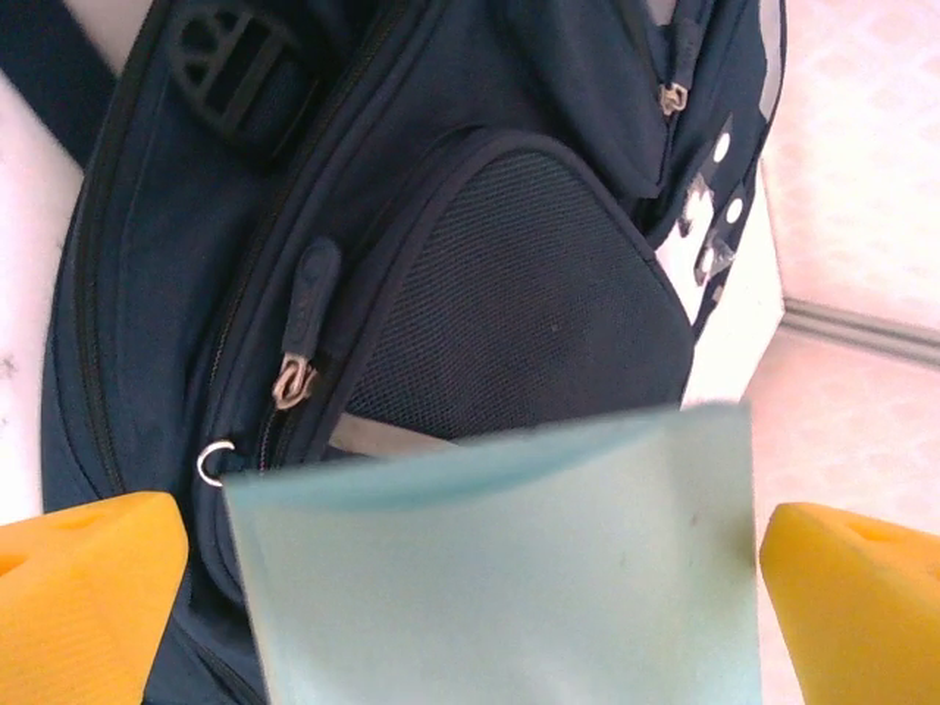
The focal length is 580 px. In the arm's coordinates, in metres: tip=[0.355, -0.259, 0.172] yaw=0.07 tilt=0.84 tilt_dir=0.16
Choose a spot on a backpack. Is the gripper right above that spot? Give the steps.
Backpack: pixel (370, 226)
Going straight down, the gripper lands at: (225, 400)
Error right in the image ≈ 0.042 m
Error up in the image ≈ 0.040 m
Image right, in the arm's axes = (cos(yaw), sin(yaw)) = (cos(0.07), sin(0.07)) = (0.998, 0.070)
Image up, in the arm's axes = (-sin(yaw), cos(yaw)) = (-0.070, 0.998)
Move = error right × image right + error up × image up = 0.042 × (0.998, 0.070) + 0.040 × (-0.070, 0.998) = (0.039, 0.043) m
Goal = tip + move = (0.355, -0.259) + (0.039, 0.043) = (0.394, -0.216) m
Distance to move = √(0.039² + 0.043²) = 0.058 m
Lined up (within 0.02 m)? 0.058 ≥ 0.02, so no
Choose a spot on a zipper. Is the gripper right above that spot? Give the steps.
Zipper: pixel (119, 118)
Going straight down, the gripper lands at: (225, 400)
Error right in the image ≈ -0.002 m
Error up in the image ≈ 0.068 m
Image right, in the arm's axes = (cos(yaw), sin(yaw)) = (cos(0.07), sin(0.07)) = (0.998, 0.070)
Image up, in the arm's axes = (-sin(yaw), cos(yaw)) = (-0.070, 0.998)
Move = error right × image right + error up × image up = -0.002 × (0.998, 0.070) + 0.068 × (-0.070, 0.998) = (-0.007, 0.068) m
Goal = tip + move = (0.355, -0.259) + (-0.007, 0.068) = (0.348, -0.191) m
Distance to move = √((-0.007)² + 0.068²) = 0.068 m
Lined up (within 0.02 m)? 0.068 ≥ 0.02, so no
